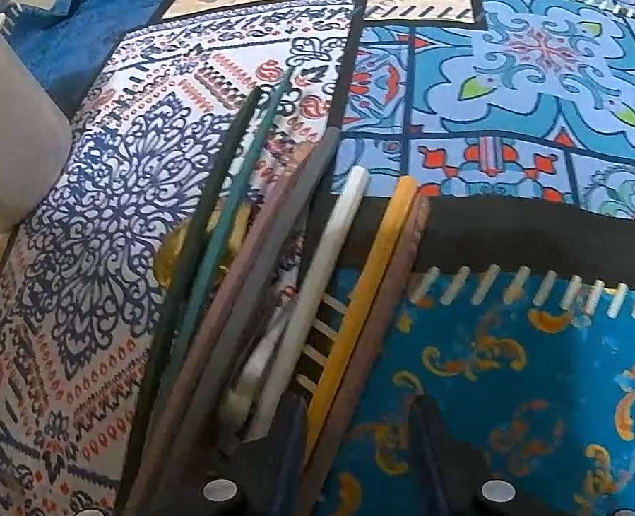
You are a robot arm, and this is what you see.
Can you measure pixel column 152, row 468 to pixel column 222, row 47 (cm)? Roughly is fine. Answer in a sentence.
Answer: Going straight from pixel column 152, row 468 to pixel column 222, row 47 covers 22 cm.
How much distance separates the camera from pixel column 101, row 396 (cm)? Roughly is fine. Answer in a sentence.
Answer: Along the camera's viewing axis, pixel column 101, row 396 is 15 cm out.
Estimate how far from the lens pixel column 614, row 494 is. Use cm. Roughly is fine. Answer in a sentence.
Answer: In this image, the depth of pixel column 614, row 494 is roughly 10 cm.
What distance is pixel column 541, row 401 from the camera at (cm)? Roughly is fine. Answer in a sentence.
Answer: The estimated depth of pixel column 541, row 401 from the camera is 11 cm.
Let me know the depth of pixel column 547, row 105. Use cm. Roughly is fine. Answer in a sentence.
Answer: From the lens, pixel column 547, row 105 is about 16 cm away.
